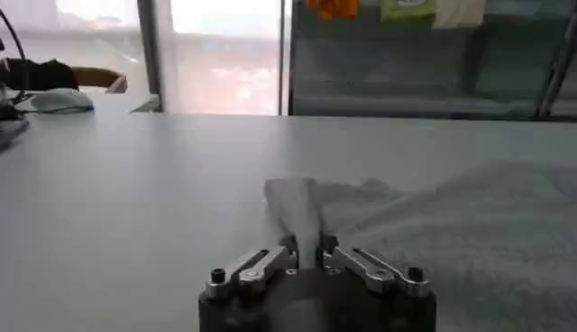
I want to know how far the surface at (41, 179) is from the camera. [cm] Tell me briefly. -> Roughly 31.5cm.
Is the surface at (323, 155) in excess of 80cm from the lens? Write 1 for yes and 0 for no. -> 0
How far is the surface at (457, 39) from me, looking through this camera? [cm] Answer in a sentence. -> I'd say 142.9cm.
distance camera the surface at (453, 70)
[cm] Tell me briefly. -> Maybe 148.7cm.
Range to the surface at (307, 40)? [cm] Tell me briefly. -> Maybe 138.5cm.
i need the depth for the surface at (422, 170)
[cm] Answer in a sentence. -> Its depth is about 37.8cm.
